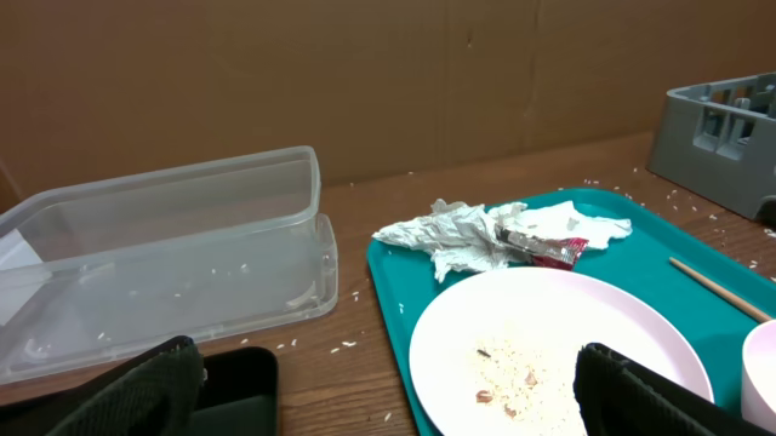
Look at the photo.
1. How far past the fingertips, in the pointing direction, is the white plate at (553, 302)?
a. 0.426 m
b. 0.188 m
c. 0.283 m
b. 0.188 m
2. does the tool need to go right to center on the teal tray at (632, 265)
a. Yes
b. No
a. Yes
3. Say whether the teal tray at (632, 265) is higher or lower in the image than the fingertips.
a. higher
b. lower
a. higher
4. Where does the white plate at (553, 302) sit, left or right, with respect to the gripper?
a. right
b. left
a. right
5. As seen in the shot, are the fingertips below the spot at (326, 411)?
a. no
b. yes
a. no
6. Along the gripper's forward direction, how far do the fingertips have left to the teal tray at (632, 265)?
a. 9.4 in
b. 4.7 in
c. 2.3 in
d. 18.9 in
a. 9.4 in
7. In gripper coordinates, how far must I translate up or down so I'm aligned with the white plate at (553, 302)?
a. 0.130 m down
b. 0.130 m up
a. 0.130 m down
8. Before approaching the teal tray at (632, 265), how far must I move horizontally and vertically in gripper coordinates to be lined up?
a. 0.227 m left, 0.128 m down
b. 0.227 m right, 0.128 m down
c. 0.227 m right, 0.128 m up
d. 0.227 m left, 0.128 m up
b. 0.227 m right, 0.128 m down
